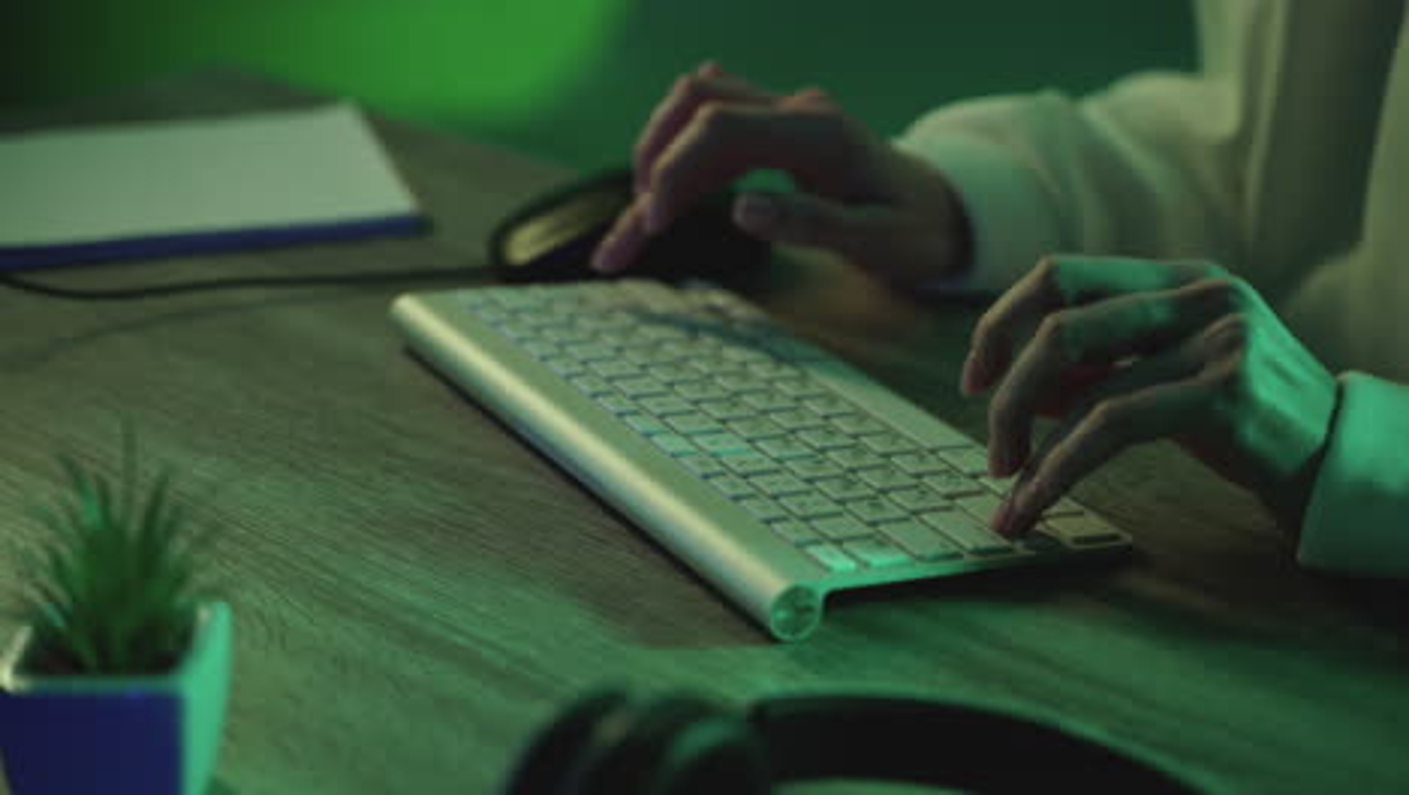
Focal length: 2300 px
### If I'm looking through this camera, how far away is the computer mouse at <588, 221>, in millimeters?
1004 millimeters.

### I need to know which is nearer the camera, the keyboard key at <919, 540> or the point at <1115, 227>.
The keyboard key at <919, 540>.

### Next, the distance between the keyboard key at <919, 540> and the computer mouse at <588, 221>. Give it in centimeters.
33.8 centimeters.

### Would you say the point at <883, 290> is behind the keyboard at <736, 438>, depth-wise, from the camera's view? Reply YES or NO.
YES.

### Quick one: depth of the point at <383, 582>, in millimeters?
710 millimeters.

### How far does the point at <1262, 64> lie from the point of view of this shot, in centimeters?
114.6 centimeters.

